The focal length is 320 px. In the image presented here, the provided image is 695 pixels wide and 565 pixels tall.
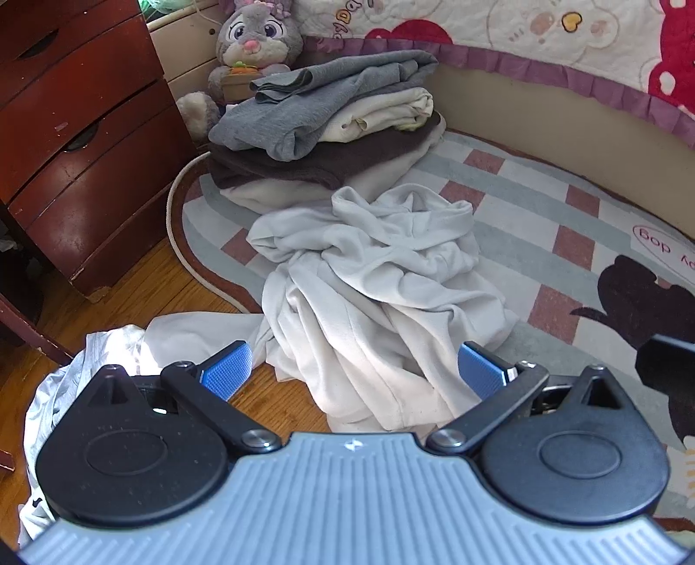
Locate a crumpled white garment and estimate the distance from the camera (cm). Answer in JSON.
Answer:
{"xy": [373, 296], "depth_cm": 31.5}

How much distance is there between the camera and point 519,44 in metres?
0.411

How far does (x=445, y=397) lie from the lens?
28.7 centimetres

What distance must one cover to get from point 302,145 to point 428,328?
0.837 feet

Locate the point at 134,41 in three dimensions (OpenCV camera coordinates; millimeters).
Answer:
(-363, -394, 349)

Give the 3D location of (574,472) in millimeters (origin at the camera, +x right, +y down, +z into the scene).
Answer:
(45, 39, 44)

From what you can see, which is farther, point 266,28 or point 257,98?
point 266,28

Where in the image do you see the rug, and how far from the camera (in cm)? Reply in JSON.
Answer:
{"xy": [542, 226], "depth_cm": 44.7}

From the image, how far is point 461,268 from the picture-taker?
365mm

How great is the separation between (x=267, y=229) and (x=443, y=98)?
483mm

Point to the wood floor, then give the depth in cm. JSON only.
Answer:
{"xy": [143, 286], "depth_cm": 48.6}

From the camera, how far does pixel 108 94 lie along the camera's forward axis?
0.365 meters

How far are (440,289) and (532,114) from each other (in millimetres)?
460

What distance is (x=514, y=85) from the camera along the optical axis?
48.7 centimetres

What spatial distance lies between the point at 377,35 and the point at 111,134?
57.1cm

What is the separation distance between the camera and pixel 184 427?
0.061 m

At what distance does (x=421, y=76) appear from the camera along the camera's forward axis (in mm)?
467

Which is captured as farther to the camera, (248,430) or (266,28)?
(266,28)

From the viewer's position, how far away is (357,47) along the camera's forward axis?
0.623m

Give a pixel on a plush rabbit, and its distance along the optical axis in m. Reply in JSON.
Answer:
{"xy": [256, 39], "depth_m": 0.589}

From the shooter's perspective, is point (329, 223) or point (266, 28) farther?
point (266, 28)
